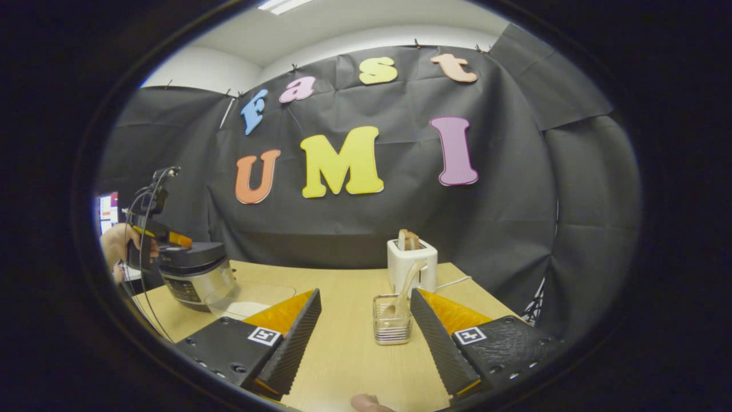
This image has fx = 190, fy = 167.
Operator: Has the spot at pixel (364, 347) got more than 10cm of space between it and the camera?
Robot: Yes
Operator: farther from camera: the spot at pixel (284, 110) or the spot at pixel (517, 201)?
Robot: spot at pixel (284, 110)
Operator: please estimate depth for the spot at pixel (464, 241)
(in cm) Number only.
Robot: 69.2
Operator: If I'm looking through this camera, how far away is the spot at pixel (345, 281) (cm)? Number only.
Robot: 67.2
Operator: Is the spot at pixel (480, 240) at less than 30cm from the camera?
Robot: No
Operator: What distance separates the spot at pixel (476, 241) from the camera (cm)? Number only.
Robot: 66.6
